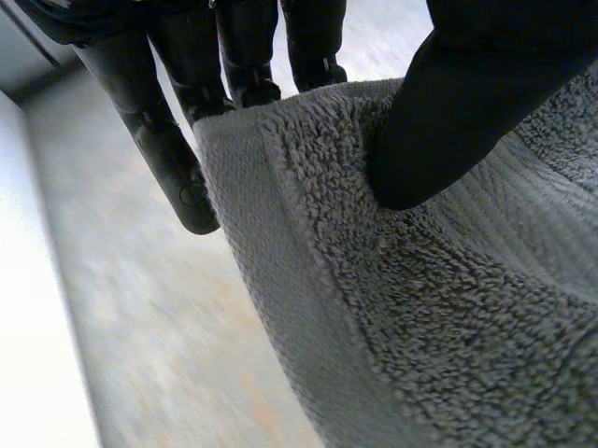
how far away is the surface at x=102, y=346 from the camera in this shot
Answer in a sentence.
In camera coordinates, the surface at x=102, y=346 has a depth of 0.63 meters.
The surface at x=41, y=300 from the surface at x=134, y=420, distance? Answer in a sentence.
The surface at x=41, y=300 and the surface at x=134, y=420 are 0.30 meters apart.
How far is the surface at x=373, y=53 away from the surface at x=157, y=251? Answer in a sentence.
A straight line from the surface at x=373, y=53 to the surface at x=157, y=251 would be 0.64 meters long.
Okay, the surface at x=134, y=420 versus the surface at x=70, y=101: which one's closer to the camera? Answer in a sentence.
Out of the surface at x=134, y=420 and the surface at x=70, y=101, closest to the camera is the surface at x=134, y=420.
